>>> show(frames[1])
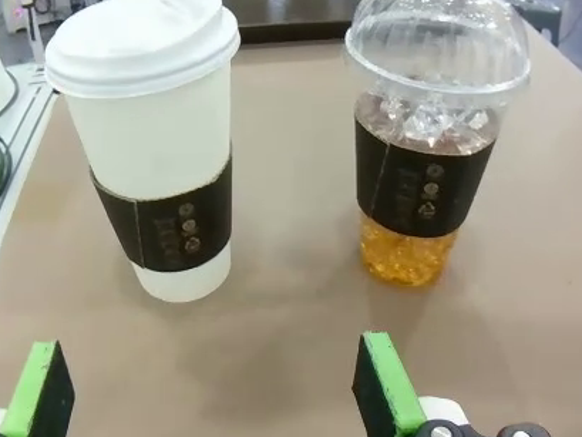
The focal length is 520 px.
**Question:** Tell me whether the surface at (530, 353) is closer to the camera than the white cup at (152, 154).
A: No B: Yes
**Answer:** A

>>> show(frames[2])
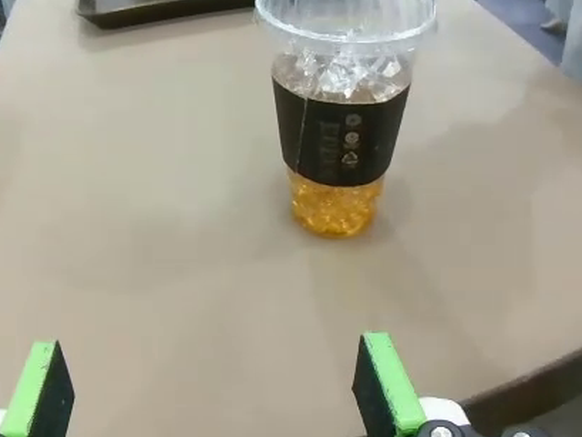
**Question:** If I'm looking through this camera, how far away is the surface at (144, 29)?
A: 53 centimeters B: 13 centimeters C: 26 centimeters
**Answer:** A

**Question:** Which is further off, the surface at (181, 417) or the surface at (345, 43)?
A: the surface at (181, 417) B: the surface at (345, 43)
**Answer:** A

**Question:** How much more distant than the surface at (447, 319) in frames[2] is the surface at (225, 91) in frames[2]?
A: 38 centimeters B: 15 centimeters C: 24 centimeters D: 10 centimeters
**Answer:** B

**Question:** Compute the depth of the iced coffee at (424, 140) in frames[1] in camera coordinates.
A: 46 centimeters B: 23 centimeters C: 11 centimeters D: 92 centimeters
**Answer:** B

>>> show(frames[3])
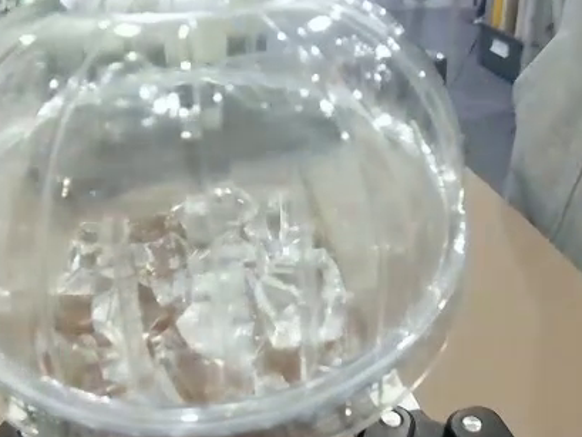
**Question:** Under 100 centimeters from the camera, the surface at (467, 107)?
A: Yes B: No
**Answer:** B

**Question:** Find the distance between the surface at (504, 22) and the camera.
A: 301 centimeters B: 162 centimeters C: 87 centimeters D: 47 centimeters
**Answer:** A

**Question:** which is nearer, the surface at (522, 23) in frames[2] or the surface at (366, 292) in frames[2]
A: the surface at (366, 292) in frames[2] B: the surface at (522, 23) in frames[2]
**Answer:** A

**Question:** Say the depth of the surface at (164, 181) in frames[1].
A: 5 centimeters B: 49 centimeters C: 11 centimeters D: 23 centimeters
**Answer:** D

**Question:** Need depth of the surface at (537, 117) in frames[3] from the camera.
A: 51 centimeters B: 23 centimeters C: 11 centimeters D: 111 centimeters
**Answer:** A

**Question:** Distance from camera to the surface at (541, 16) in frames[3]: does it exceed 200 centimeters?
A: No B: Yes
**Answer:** B

